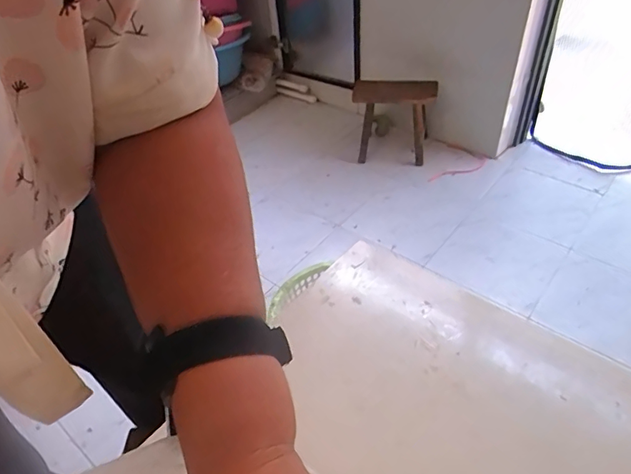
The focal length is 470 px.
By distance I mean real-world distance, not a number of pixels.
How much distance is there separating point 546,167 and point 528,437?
3.894 ft

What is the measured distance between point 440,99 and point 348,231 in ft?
1.802

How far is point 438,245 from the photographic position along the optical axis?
139.9 centimetres

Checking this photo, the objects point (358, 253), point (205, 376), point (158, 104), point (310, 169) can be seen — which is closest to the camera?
point (205, 376)

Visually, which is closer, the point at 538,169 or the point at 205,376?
the point at 205,376

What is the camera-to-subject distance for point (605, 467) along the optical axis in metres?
0.444

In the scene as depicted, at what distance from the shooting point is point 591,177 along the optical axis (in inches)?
57.81

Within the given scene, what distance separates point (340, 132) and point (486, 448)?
1415 mm

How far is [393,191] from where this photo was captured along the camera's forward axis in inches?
58.23

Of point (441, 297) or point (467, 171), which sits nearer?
point (441, 297)

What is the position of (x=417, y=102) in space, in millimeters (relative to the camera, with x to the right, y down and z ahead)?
(321, -423, 1487)

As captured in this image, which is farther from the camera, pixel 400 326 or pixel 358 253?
pixel 358 253

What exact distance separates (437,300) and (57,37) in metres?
0.495

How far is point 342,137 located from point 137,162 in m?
1.525

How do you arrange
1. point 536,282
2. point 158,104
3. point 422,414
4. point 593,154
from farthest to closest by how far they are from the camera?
point 593,154, point 536,282, point 422,414, point 158,104

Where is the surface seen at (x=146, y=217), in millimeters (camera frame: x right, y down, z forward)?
(-93, -10, 259)

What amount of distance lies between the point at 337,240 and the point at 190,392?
1.165m

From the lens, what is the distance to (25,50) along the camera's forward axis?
212mm

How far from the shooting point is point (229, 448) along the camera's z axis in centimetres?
21.1

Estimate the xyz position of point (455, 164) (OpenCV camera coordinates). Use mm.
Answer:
(452, -236, 1531)

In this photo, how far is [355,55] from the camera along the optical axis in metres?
1.661

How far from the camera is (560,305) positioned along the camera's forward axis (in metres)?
1.324

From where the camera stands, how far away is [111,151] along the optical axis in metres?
0.269
